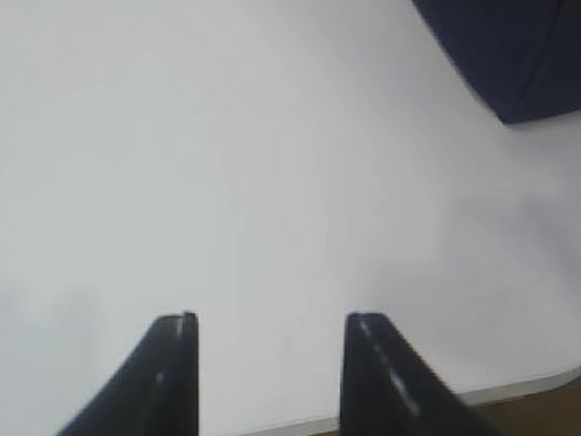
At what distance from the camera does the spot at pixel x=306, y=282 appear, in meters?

About 0.358 m from the camera.

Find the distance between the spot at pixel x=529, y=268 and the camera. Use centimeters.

36.1 cm, roughly.

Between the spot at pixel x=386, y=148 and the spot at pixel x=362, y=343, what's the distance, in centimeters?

Straight line: 30.5 cm.

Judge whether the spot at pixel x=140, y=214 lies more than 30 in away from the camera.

no

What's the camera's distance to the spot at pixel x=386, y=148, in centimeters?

Maybe 40.4 cm.

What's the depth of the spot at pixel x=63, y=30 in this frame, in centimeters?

About 46.8 cm from the camera.

